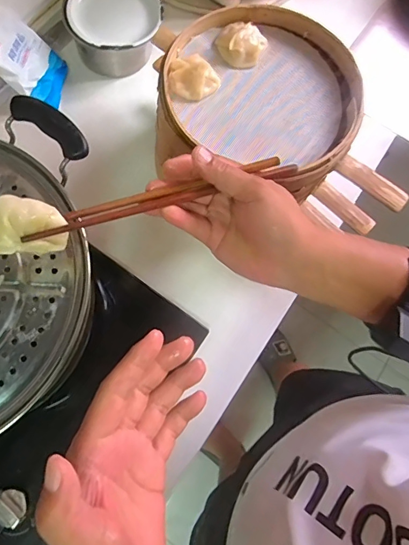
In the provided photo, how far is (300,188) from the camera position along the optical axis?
0.531 metres

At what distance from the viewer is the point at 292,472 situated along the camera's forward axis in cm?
36.4

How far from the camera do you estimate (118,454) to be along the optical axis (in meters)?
0.276

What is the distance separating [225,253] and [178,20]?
0.575 m

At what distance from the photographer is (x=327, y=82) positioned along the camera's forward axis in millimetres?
558

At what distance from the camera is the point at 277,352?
1379mm

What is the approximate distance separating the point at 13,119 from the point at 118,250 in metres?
0.284

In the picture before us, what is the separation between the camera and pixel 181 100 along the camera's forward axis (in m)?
0.519

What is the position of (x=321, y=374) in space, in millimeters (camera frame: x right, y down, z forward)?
(208, 180, 816)

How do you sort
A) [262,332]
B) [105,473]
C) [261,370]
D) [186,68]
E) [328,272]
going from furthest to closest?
1. [261,370]
2. [262,332]
3. [186,68]
4. [328,272]
5. [105,473]

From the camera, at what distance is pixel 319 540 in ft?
1.020

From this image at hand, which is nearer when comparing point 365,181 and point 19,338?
point 19,338

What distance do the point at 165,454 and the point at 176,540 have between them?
108.0cm

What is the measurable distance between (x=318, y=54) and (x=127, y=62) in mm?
317

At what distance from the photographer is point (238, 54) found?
1.736ft

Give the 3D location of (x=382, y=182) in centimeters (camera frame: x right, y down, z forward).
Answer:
(21.5, -11.2, 53.7)

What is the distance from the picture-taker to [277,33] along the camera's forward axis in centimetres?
55.7

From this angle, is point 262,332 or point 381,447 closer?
point 381,447

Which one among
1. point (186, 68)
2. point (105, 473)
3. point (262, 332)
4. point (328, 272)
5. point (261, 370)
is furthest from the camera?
point (261, 370)

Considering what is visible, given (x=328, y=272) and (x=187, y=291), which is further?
(x=187, y=291)

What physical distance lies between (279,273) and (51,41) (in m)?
0.612

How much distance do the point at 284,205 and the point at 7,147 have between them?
0.862 ft

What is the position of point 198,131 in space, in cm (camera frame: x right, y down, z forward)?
(-0.9, -18.5, 54.0)
